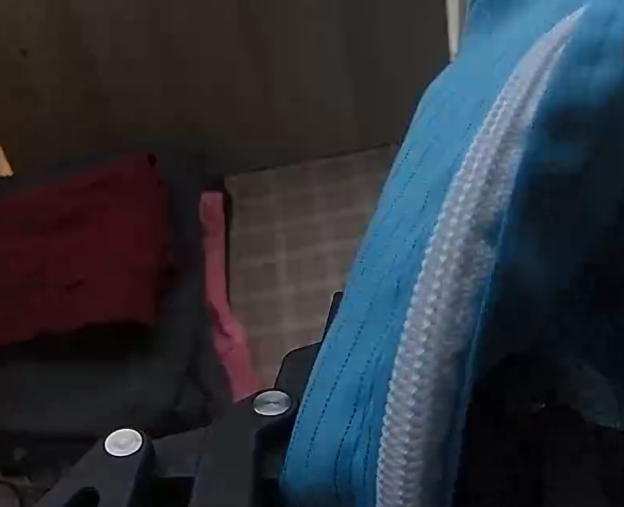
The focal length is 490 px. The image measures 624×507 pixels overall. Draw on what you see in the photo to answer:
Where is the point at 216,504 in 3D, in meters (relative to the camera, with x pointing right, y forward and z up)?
(-0.015, 0.065, -0.037)

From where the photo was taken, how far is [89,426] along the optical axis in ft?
0.82

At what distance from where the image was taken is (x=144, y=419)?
254mm

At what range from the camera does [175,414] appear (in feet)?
0.87

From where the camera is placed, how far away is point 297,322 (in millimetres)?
399

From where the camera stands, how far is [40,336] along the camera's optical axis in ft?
0.93

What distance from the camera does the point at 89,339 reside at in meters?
0.29

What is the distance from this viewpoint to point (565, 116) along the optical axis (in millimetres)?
59

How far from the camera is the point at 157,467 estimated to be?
75 millimetres
